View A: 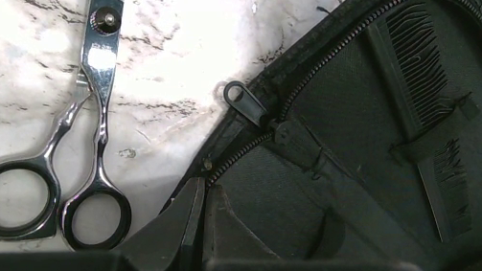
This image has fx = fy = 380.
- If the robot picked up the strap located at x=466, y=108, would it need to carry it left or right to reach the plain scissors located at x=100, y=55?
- left
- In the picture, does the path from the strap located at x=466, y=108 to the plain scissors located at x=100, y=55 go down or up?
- up
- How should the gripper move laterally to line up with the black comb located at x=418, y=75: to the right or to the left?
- right
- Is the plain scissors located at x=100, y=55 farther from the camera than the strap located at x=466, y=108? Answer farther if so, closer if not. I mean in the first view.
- closer
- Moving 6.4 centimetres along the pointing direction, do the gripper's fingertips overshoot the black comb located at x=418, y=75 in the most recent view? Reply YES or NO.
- YES
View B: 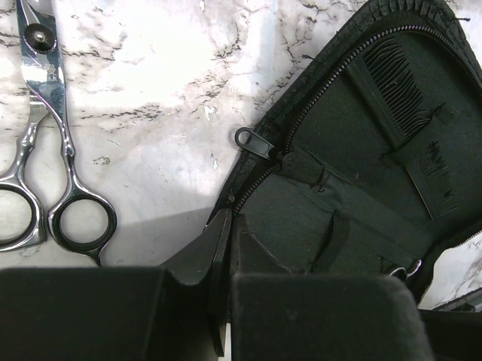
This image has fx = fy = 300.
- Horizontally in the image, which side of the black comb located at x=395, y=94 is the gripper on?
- left
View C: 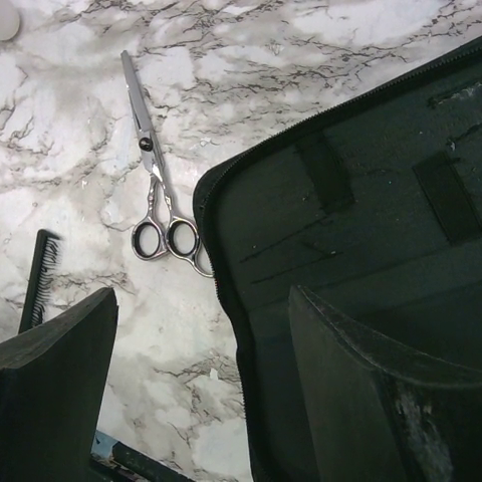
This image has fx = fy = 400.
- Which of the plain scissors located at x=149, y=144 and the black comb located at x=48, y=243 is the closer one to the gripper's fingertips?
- the plain scissors
